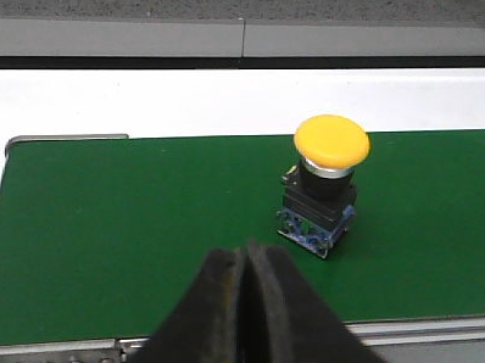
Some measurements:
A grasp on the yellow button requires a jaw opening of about 4 cm.
